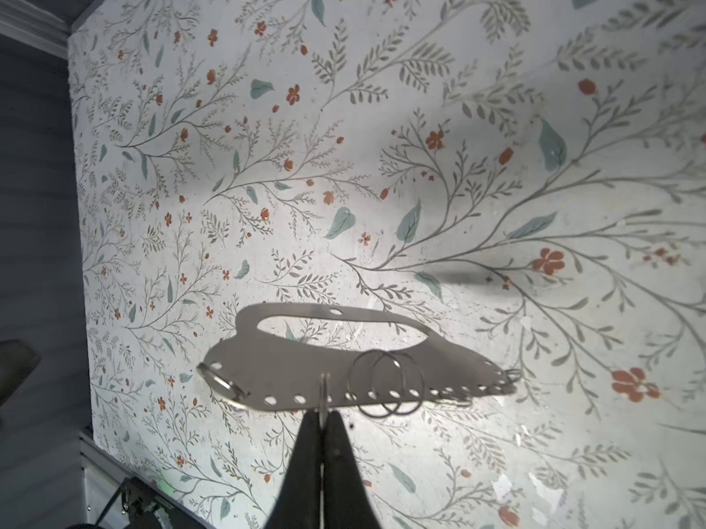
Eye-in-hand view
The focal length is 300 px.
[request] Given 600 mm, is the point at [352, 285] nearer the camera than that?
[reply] Yes.
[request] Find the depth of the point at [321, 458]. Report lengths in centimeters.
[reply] 7.4 cm.
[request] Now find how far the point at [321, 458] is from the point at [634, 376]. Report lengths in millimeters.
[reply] 200 mm.
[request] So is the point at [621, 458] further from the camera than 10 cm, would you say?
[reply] Yes.
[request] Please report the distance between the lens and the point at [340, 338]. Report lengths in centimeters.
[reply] 26.9 cm.
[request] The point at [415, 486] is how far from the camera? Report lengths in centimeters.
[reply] 24.8 cm.
